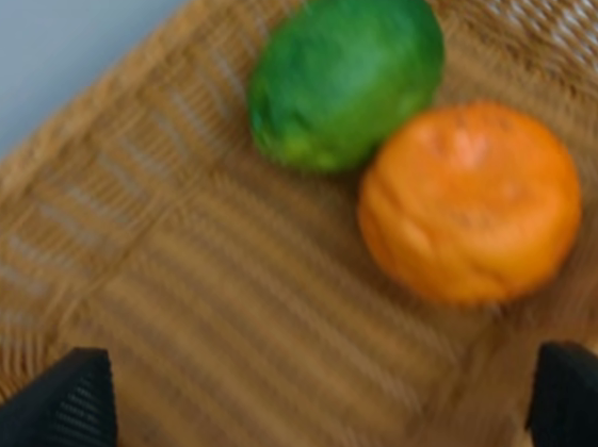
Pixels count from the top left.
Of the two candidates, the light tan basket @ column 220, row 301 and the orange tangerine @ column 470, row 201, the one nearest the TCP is the orange tangerine.
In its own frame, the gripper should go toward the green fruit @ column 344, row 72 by 0.012 m right and 0.034 m up.
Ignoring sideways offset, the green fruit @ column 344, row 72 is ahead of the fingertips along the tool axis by 0.111 m.
